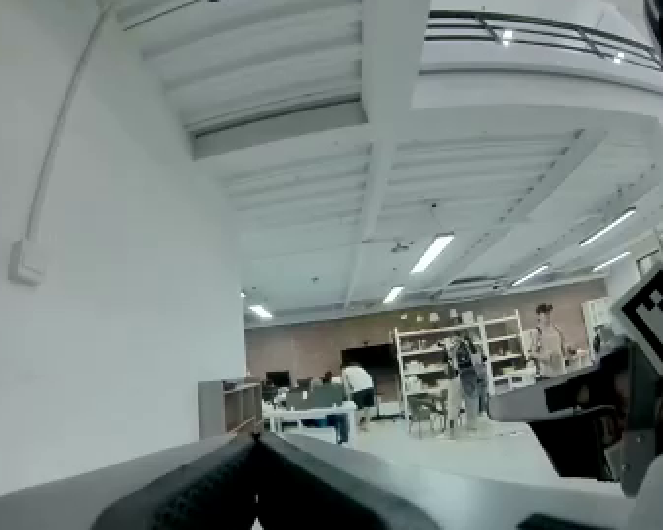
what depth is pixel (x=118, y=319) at 826 millimeters
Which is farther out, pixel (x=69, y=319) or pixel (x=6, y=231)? Pixel (x=69, y=319)
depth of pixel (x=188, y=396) 1228 millimeters
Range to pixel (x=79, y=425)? 547 millimeters
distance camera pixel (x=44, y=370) 480 millimeters
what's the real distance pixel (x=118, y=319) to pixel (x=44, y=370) 356 millimeters
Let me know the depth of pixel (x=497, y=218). 3867 millimeters
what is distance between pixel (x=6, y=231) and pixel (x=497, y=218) 4578 millimeters
